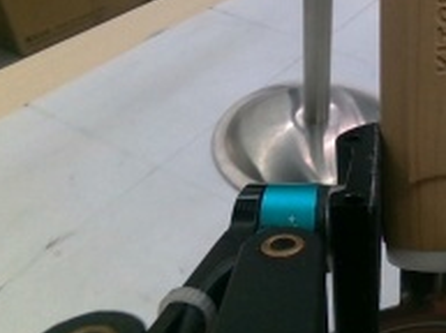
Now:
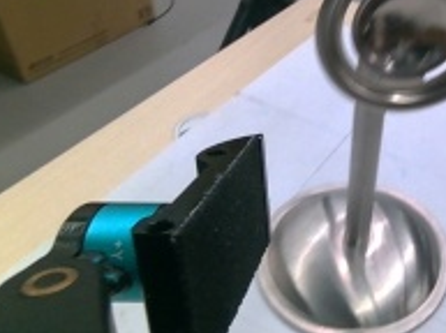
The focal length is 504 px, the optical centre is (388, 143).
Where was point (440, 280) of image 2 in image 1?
hidden
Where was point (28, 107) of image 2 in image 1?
hidden
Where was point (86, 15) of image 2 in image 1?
out of view
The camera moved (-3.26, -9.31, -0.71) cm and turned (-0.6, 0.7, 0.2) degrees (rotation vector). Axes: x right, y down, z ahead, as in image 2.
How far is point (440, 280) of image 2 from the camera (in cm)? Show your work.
Same point in image 1: hidden, so can't triangulate
Estimated depth ≈ 37.2 cm
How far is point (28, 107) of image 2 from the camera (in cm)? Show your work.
Same point in image 1: hidden, so can't triangulate
Estimated depth ≈ 137.7 cm
